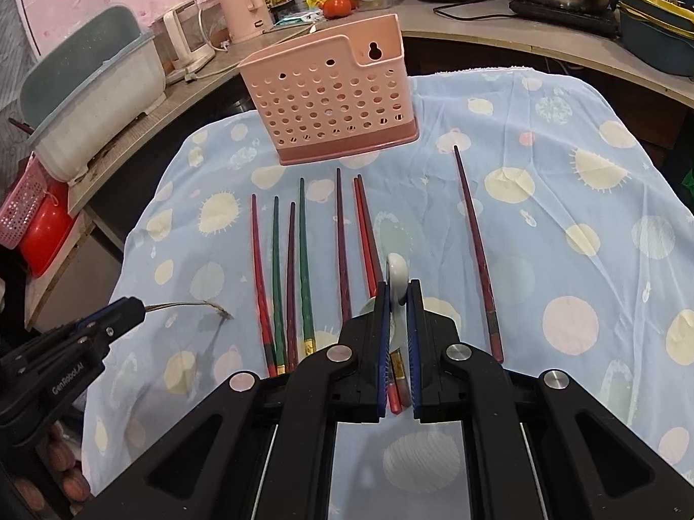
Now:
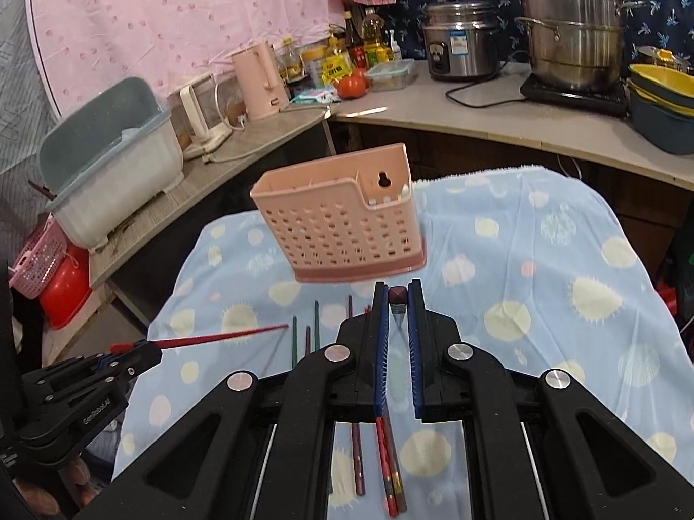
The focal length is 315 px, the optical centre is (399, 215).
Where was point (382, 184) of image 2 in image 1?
[373, 55]
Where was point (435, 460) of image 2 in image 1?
hidden
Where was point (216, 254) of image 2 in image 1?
[197, 155]
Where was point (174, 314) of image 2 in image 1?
[151, 218]
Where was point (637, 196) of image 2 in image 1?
[628, 112]
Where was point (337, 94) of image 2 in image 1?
[322, 14]
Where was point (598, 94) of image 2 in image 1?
[588, 14]
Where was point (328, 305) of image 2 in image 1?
[314, 181]
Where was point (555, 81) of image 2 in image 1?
[544, 0]
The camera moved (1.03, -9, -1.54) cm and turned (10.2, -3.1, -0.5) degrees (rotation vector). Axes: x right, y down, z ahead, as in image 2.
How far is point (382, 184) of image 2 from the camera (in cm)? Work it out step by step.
In image 1: (373, 55)
Lens distortion: too large to triangulate
Estimated depth ≈ 39.1 cm
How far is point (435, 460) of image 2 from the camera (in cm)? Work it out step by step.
In image 1: hidden, so can't triangulate
Estimated depth ≈ 21.1 cm
